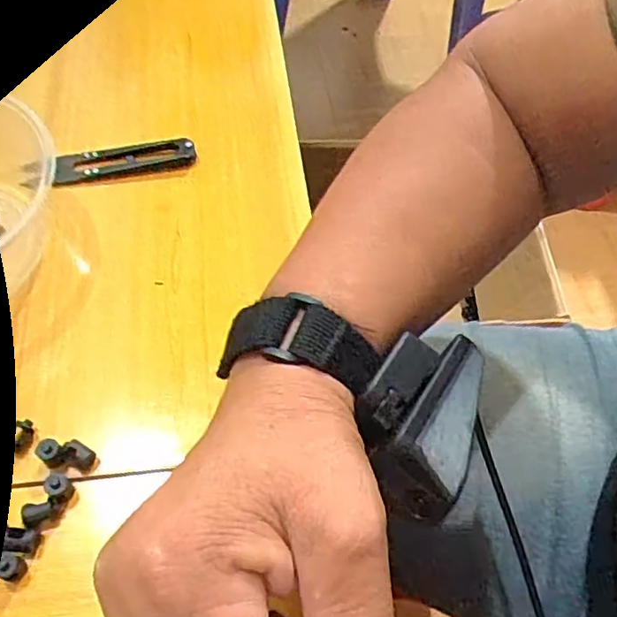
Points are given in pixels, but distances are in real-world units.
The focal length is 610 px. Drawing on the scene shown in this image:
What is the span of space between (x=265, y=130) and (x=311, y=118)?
0.751 meters

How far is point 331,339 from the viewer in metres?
0.203

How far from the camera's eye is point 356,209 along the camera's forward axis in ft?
0.790

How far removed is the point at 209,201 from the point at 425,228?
0.545ft

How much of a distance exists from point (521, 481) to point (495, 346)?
0.265ft

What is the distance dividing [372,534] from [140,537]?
59 millimetres

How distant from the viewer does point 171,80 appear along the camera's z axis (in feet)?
1.360

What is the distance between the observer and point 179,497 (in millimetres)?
157

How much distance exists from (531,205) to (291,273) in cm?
11.5

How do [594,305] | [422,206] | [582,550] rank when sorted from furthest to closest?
[594,305], [582,550], [422,206]

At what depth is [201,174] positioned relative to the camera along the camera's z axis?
0.369 m

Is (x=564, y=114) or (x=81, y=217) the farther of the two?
(x=81, y=217)

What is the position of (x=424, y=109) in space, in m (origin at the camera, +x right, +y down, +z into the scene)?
(0.049, -0.084, 0.254)

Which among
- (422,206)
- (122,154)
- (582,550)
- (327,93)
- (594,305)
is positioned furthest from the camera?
(327,93)

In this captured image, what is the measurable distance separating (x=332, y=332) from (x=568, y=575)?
21.6 cm

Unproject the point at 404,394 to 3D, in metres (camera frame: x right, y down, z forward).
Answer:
(0.032, 0.028, 0.199)

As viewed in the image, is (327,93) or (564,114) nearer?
(564,114)

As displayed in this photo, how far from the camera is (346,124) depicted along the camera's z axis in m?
1.163

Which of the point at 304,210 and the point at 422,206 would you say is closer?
the point at 422,206

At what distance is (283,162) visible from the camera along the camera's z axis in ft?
1.245

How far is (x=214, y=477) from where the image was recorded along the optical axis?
16.0 cm

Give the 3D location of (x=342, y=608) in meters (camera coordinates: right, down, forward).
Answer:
(0.009, 0.075, 0.152)

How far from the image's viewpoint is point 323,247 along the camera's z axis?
0.230 meters
